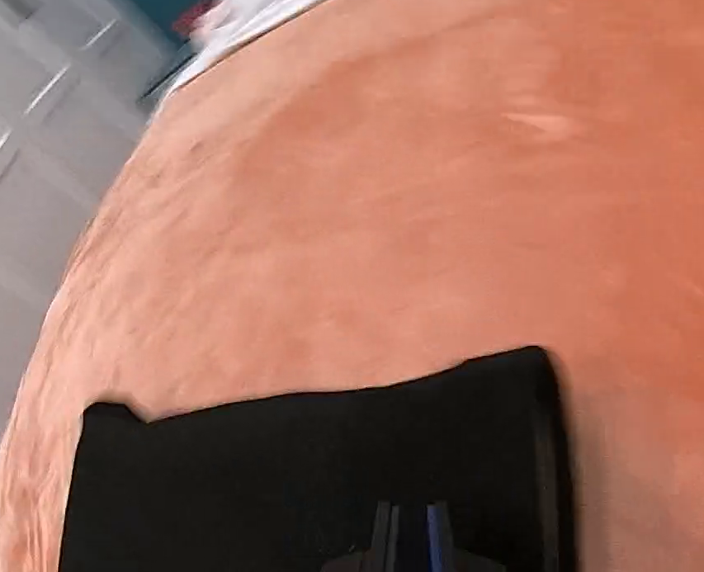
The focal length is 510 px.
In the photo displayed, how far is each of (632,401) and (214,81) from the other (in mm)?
928

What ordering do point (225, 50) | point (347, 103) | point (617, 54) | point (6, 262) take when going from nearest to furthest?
point (617, 54), point (347, 103), point (225, 50), point (6, 262)

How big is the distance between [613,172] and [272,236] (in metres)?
0.259

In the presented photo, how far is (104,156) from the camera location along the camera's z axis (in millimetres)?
1586

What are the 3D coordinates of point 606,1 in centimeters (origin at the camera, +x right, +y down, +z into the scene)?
(20.3, -25.8, 34.7)

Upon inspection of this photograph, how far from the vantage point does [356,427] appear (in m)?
0.197

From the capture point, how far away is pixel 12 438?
0.577 meters

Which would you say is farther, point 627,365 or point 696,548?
point 627,365

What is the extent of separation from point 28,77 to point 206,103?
1.083 meters

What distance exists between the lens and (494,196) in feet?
0.917

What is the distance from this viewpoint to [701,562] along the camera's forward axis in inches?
4.66

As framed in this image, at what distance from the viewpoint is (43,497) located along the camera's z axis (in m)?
0.430

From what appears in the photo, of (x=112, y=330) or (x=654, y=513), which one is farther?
(x=112, y=330)

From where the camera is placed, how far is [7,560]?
1.381 feet

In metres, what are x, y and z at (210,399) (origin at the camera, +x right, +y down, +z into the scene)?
(-0.098, 0.074, 0.332)

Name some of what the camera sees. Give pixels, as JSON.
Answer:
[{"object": "pants", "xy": [249, 491]}]

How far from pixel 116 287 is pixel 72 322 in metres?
0.120

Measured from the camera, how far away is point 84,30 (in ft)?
5.206
